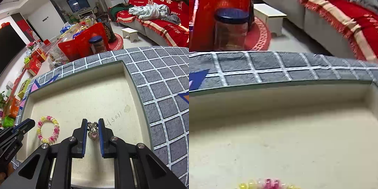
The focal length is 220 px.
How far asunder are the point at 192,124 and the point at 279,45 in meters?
1.44

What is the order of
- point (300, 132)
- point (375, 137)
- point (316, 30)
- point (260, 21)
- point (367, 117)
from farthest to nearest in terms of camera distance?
1. point (316, 30)
2. point (260, 21)
3. point (367, 117)
4. point (375, 137)
5. point (300, 132)

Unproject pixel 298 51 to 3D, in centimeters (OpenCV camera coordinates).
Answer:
(11.5, -31.1, 156.6)

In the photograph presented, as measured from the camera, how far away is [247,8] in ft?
2.16

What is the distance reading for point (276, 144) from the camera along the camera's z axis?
188 millimetres

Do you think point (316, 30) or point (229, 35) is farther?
point (316, 30)

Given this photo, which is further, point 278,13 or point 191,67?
point 278,13

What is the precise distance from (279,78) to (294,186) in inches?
5.91

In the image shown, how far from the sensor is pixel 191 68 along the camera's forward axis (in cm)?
24.3

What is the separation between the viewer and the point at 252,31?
82.7cm

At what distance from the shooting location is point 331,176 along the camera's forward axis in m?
0.18

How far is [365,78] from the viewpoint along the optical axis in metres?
0.35

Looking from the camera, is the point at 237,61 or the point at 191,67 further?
the point at 237,61

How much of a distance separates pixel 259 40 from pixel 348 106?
58.1cm

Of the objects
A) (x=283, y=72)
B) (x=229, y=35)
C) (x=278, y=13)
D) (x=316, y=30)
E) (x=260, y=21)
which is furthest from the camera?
(x=278, y=13)

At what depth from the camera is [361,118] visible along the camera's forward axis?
0.26m

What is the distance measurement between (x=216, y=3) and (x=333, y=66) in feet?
1.31

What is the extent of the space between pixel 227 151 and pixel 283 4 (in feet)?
5.44

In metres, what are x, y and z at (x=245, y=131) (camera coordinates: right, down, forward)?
(-0.034, 0.033, 0.190)

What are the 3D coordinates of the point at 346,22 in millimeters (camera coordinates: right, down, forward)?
(364, -408, 1144)

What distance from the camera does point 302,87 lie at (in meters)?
0.22

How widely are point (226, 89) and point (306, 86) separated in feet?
0.27

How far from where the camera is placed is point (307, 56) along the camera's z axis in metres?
0.33
